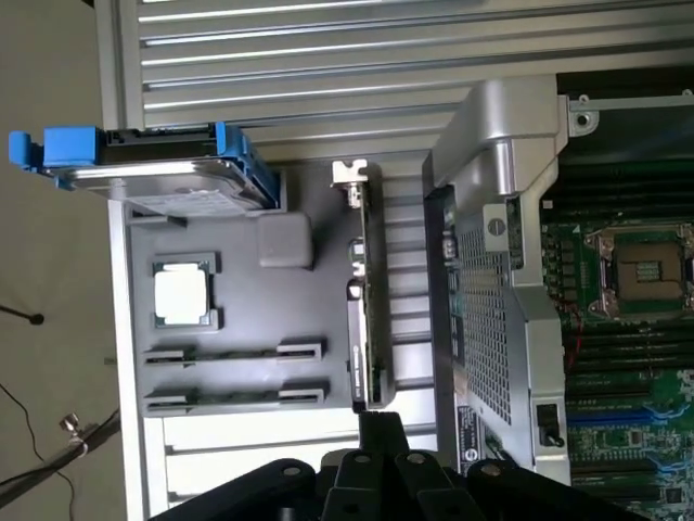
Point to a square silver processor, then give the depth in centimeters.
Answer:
(185, 296), 35.0 centimeters

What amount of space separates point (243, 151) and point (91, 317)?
4.048 ft

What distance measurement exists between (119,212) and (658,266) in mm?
464

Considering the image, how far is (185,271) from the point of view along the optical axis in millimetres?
351

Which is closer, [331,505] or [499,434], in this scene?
[331,505]

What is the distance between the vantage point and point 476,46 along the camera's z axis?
37.5 cm

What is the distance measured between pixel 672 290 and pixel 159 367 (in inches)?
17.00

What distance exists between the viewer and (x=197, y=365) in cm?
35.9

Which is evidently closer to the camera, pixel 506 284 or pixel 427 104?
pixel 506 284

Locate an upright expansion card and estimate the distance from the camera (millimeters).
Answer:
(368, 316), 287 millimeters

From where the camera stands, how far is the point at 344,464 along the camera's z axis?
105 mm

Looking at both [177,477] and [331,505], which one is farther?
[177,477]

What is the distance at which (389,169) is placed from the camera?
375 mm

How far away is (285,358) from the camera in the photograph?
0.349 metres

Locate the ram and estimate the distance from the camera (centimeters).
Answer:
(233,351), 36.1 centimeters

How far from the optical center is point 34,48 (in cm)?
127.1

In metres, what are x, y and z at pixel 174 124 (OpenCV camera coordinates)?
(-0.153, -0.126, 0.377)

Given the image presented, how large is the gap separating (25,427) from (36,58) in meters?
1.090

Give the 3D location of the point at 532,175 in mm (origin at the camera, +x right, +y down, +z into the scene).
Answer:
(91, -44, 206)

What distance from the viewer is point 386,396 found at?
32.9 centimetres
